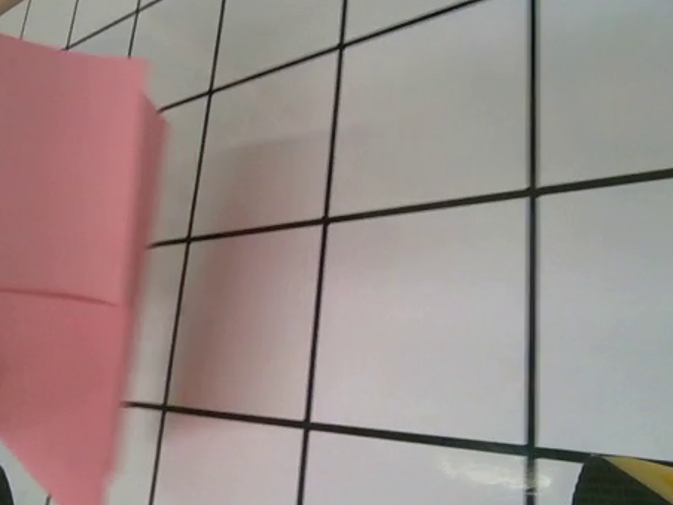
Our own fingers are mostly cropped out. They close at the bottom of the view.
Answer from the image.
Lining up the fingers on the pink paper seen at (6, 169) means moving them 0.103 metres left and 0.012 metres up.
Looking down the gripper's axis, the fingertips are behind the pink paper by 0.141 metres.
